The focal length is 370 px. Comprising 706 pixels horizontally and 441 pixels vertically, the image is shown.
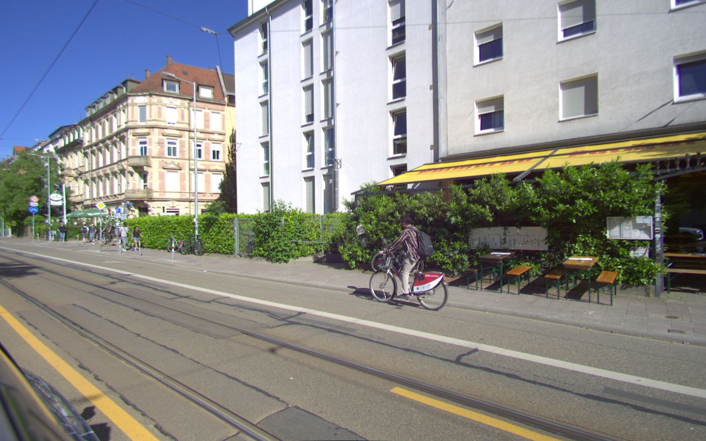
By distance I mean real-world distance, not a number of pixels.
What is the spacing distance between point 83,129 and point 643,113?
60.9 metres

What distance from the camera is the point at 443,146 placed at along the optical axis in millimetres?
16381

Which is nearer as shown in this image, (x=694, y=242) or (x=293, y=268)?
(x=694, y=242)

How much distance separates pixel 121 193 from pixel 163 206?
5.83 metres

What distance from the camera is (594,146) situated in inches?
419

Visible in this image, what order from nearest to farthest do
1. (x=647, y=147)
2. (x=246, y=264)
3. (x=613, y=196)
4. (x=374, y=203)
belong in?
(x=613, y=196)
(x=647, y=147)
(x=374, y=203)
(x=246, y=264)

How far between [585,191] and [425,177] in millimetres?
4867

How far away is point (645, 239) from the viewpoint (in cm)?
735

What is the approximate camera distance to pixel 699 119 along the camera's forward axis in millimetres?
10557

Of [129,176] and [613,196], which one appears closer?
[613,196]

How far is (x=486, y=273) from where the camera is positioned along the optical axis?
9.26 metres

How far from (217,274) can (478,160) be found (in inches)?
405

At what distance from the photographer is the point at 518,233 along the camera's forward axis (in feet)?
29.3

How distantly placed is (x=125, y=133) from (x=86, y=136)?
15046 mm

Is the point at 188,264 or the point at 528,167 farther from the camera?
the point at 188,264

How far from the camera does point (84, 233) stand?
33.2m

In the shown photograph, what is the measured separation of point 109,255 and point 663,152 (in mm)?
23296

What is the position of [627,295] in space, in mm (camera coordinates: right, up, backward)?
(5490, -1456, -7196)

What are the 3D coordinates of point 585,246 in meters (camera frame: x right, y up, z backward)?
(5.24, -0.57, -8.05)

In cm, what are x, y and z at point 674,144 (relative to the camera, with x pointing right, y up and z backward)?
(826, 183, -926)

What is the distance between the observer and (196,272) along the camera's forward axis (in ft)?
40.7

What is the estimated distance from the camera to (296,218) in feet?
50.3

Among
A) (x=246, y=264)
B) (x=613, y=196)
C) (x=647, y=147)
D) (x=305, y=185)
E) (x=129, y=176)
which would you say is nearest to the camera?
(x=613, y=196)
